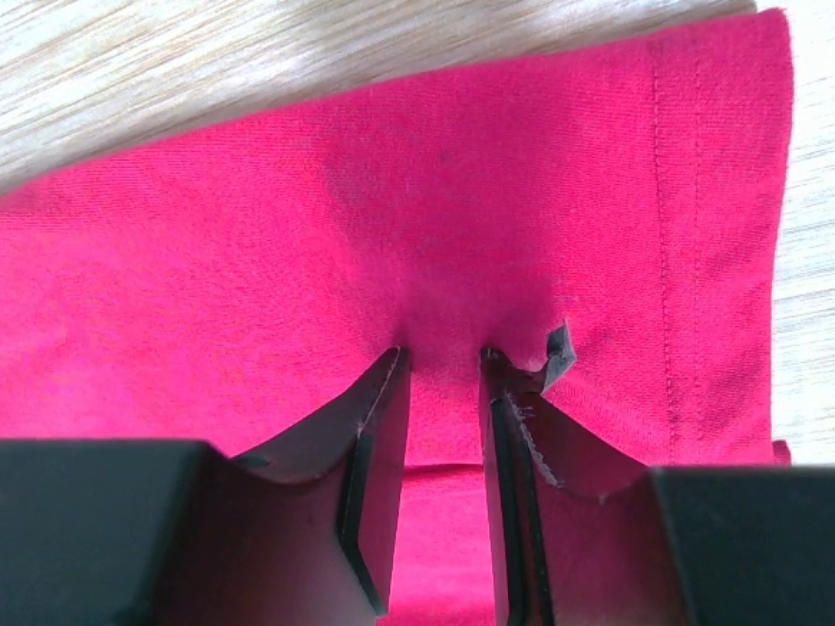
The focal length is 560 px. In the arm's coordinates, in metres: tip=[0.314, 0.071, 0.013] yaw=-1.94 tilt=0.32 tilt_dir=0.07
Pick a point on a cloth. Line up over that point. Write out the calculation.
Cloth: pixel (200, 283)
Where the gripper would land: (442, 361)
Gap right in the image ≈ -0.062 m
Gap up in the image ≈ 0.020 m
Image right, in the arm's axes = (cos(yaw), sin(yaw)) = (cos(-1.94), sin(-1.94)) = (-0.361, -0.933)
Image up, in the arm's axes = (-sin(yaw), cos(yaw)) = (0.933, -0.361)
Move = gap right · image right + gap up · image up = -0.062 · (-0.361, -0.933) + 0.020 · (0.933, -0.361) = (0.041, 0.051) m
Target = tip + move = (0.314, 0.071) + (0.041, 0.051) = (0.355, 0.122) m
Length of the move = √(0.041² + 0.051²) = 0.065 m
Lined up already (within 0.02 m)? 0.065 ≥ 0.02, so no
